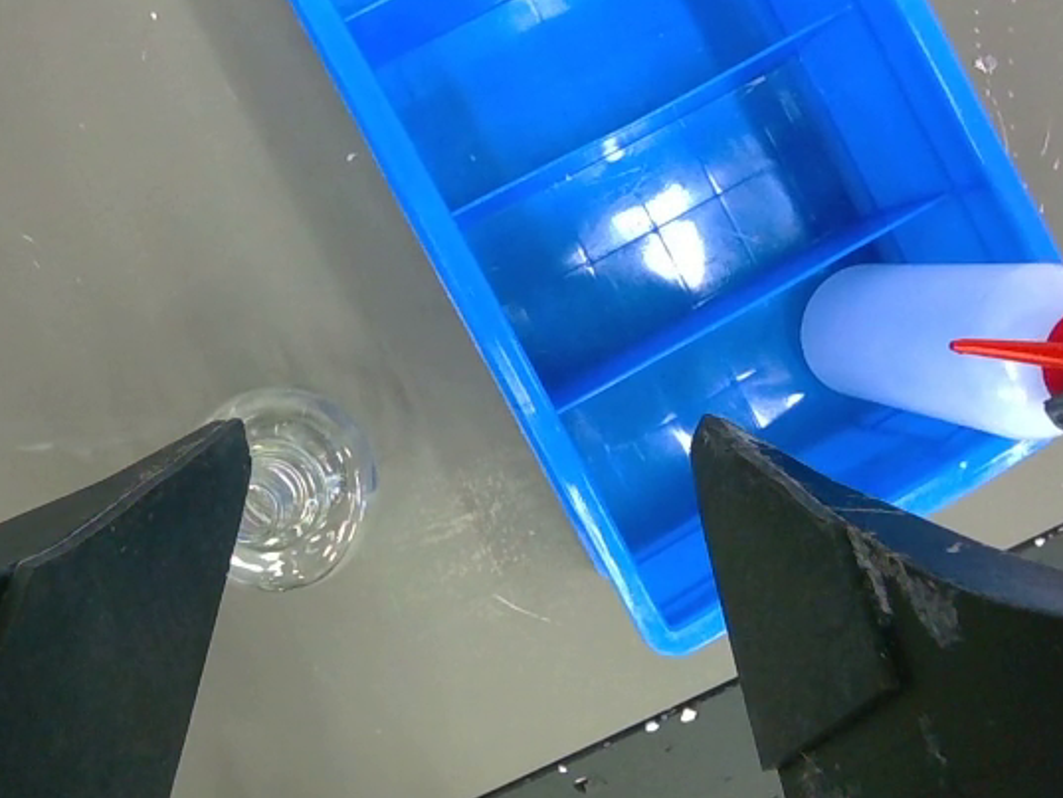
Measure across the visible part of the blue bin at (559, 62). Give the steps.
True size: about 19.9 cm
Opposite edges: (438, 269), (927, 5)
Apparent size = sqrt((927 - 438)^2 + (269 - 5)^2) = 556 px
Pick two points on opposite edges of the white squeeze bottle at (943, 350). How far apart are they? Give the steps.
True size: about 5.4 cm
Opposite edges: (943, 266), (943, 418)
Apparent size = 418 - 266 = 152 px
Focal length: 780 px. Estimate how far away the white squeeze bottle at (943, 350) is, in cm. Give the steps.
Depth = focal length * true size / apparent size = 780 * 5.4 / 152 = 27.7 cm
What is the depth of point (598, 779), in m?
0.344
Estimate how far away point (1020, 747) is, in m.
0.061
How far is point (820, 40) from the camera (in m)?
0.319
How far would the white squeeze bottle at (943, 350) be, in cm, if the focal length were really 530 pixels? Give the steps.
Depth = focal length * true size / apparent size = 530 * 5.4 / 152 = 18.8 cm
